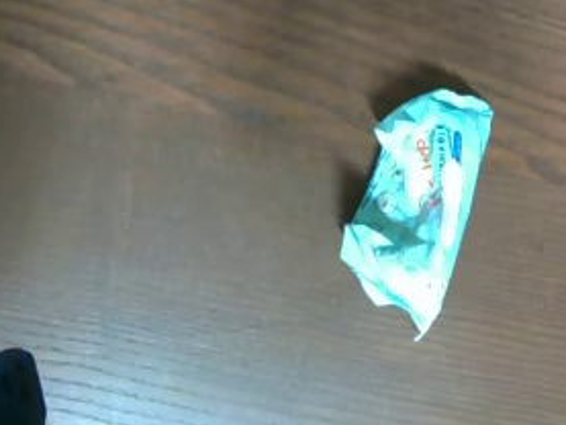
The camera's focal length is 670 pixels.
Prompt: If the camera stays put, does the teal packet at (x=403, y=233) need to go right or left to end up horizontally centred?
A. left
B. right
Response: A

Prompt: Based on the photo, is the teal packet at (x=403, y=233) narrow enough to grip with fingers that open to 2 cm?
A. No
B. Yes
Response: A

